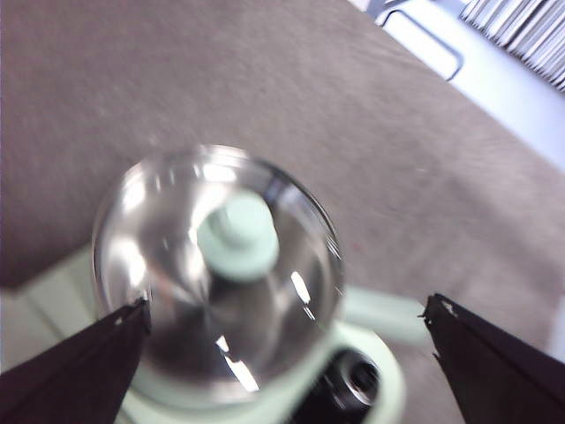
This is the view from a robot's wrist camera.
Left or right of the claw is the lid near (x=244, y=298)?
It's left for the lid near (x=244, y=298).
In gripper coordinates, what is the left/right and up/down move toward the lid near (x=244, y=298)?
The gripper should go 2.7 cm to the left and 5.8 cm down.
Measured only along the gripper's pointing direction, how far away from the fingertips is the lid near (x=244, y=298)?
About 9.6 cm along the axis.
